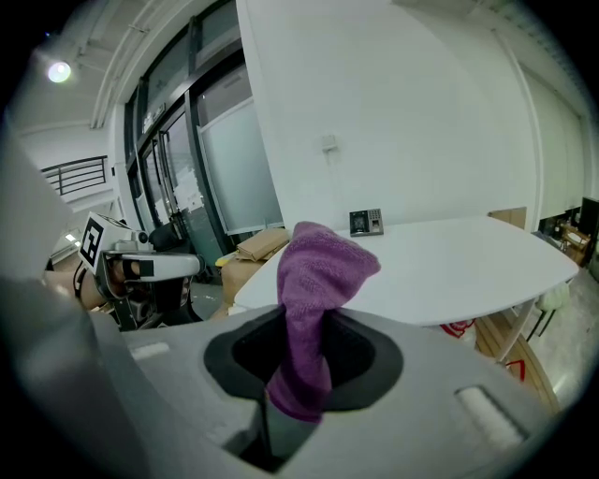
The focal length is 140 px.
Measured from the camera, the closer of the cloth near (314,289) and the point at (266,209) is the cloth near (314,289).
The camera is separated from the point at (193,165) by 132.6 centimeters.
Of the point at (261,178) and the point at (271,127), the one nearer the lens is the point at (271,127).
